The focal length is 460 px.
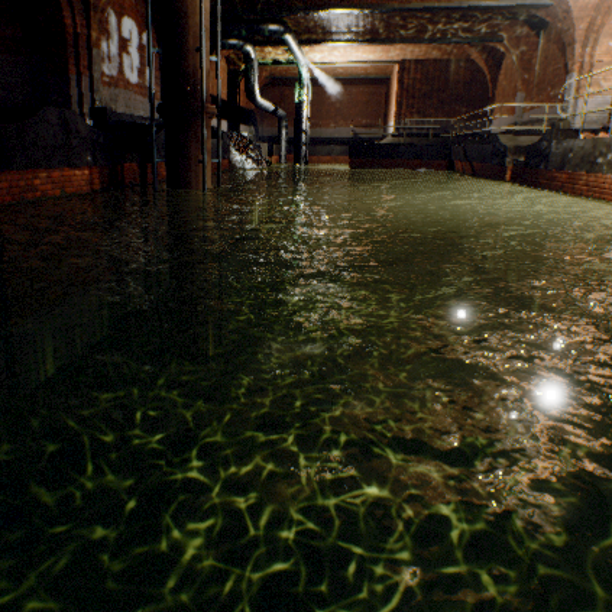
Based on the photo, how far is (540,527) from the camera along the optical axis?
6.61 meters

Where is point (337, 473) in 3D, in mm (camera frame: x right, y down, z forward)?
(473, 2612, 7741)

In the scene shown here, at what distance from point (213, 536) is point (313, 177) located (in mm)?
30084

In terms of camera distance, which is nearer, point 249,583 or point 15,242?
point 249,583

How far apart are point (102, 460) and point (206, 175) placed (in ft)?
17.9

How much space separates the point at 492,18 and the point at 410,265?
1010 cm

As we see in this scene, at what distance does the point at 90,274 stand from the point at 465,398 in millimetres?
7831

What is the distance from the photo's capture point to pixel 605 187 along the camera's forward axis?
906cm

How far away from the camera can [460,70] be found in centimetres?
2369

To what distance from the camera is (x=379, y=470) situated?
7826 millimetres

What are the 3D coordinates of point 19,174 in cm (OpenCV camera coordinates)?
(-438, -201, 659)

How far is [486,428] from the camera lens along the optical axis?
871cm

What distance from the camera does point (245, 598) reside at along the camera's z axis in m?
5.68

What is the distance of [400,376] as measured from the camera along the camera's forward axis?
1099cm

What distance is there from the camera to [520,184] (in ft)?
44.3

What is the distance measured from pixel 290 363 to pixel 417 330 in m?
4.06

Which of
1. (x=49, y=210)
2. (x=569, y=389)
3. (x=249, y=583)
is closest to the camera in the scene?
(x=249, y=583)

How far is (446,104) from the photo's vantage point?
79.7 ft

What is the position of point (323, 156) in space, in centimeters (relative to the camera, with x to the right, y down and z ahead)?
(122, -1102, 3312)

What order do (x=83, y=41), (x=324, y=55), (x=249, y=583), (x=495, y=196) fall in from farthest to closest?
(x=324, y=55) > (x=495, y=196) > (x=83, y=41) > (x=249, y=583)

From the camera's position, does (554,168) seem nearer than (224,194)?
Yes

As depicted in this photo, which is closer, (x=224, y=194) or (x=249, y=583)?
(x=249, y=583)

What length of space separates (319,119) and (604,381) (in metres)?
30.3
